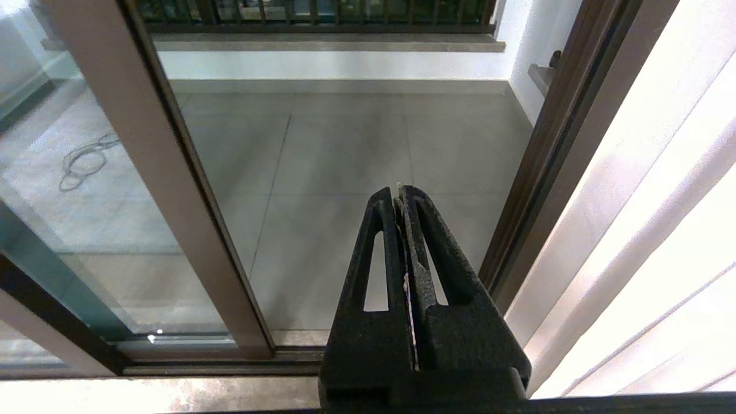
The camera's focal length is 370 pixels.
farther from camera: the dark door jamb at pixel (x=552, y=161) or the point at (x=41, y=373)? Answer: the point at (x=41, y=373)
